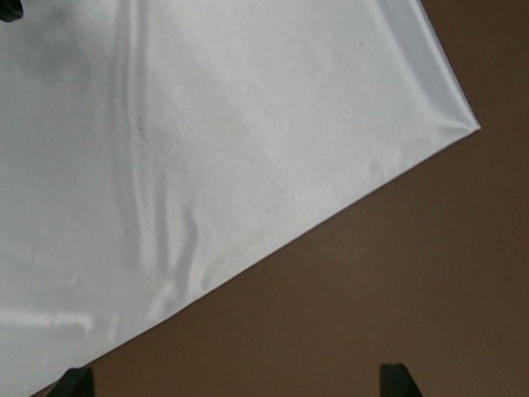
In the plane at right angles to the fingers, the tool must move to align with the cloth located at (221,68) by 3.7 cm left and 15.2 cm up.
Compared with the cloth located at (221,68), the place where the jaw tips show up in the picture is lower.
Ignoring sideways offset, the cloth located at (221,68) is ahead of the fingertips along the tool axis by 36.3 cm.
